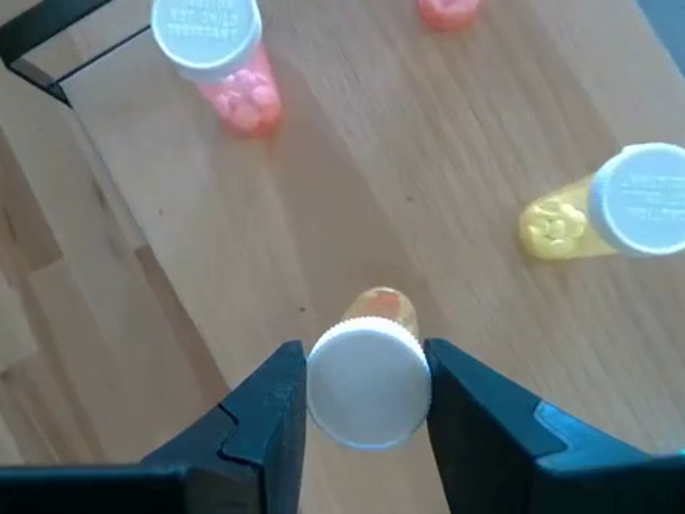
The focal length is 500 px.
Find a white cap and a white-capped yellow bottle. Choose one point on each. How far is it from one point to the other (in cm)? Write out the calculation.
White cap: at (367, 361), depth ≈ 9.9 cm
White-capped yellow bottle: at (636, 211), depth ≈ 11.4 cm
Gap across the image ≈ 7.1 cm
Depth gap = 11.4 − 9.9 = 1.5 cm
Straight-line distance = √(gap across the image² + depth gap²) = √(7.1² + 1.5²) = 7.3 cm
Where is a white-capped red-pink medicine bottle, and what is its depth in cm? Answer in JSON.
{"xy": [205, 29], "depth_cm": 12.0}
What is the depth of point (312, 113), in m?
0.182
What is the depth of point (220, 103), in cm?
16.4
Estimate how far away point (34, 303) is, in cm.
33.4
